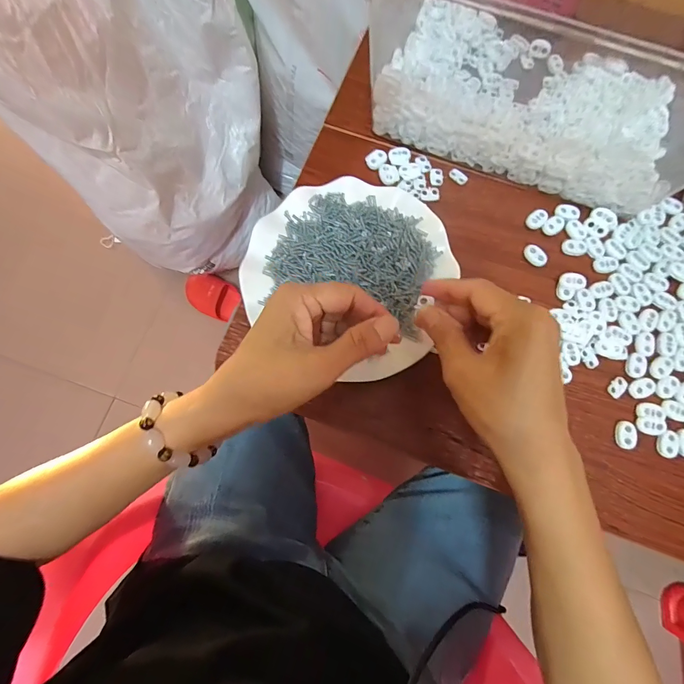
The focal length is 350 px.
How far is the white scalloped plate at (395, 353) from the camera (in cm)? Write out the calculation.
Edge pixels: (238, 276), (460, 276)
Actual span ≈ 20.3 cm
Span in pixels = 460 - 238 = 222 px
Depth = focal length * actual span / span in pixels = 350 * 20.3 / 222 = 32.0 cm
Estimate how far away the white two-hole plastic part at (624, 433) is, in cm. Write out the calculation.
Edge pixels: (626, 420), (626, 450)
Actual span ≈ 2.5 cm
Span in pixels = 450 - 420 = 30 px
Depth = focal length * actual span / span in pixels = 350 * 2.5 / 30 = 29.2 cm
